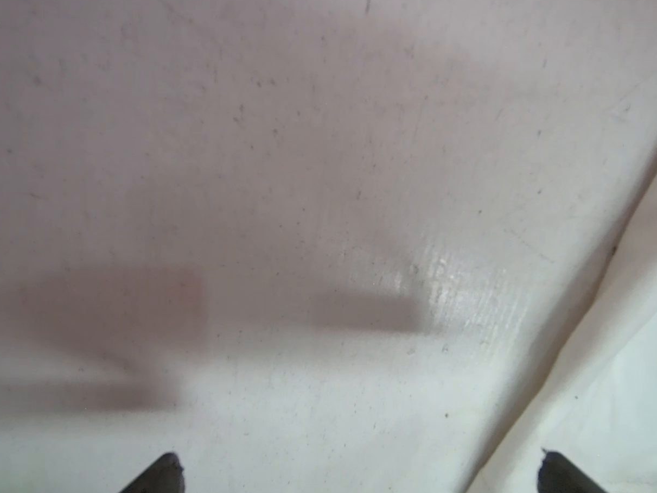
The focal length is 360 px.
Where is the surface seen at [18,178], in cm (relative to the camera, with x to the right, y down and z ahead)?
(-6.9, -1.4, 8.9)

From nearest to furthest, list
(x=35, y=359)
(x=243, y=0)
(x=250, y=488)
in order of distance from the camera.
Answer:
(x=243, y=0) < (x=35, y=359) < (x=250, y=488)

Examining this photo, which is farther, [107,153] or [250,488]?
[250,488]

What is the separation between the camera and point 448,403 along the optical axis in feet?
0.431

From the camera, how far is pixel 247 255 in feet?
0.334

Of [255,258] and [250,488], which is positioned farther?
[250,488]

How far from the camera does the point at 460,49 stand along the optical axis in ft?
0.299

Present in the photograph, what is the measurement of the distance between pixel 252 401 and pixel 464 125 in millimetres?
101

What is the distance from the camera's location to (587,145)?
0.104 metres

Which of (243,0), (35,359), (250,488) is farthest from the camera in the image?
(250,488)

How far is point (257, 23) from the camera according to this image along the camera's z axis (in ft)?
0.277

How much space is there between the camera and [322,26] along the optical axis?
0.086 metres

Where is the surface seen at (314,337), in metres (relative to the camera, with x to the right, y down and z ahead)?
(-0.004, 0.027, 0.113)

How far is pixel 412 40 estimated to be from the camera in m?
0.089

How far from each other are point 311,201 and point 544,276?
83mm

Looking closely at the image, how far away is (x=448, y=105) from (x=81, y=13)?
8.3 cm

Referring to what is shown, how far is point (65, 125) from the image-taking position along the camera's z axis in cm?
8.6

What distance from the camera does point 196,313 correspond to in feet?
0.345

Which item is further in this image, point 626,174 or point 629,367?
point 629,367

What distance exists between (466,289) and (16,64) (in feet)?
0.404

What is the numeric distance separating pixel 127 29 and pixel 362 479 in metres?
0.149

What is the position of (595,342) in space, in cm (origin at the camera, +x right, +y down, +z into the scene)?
(9.7, 3.2, 12.2)
